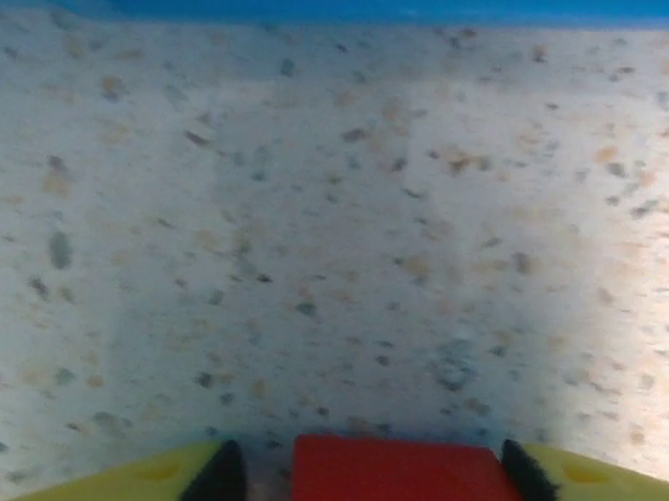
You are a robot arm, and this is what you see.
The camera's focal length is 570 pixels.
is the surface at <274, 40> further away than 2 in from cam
Yes
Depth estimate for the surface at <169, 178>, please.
0.086 m
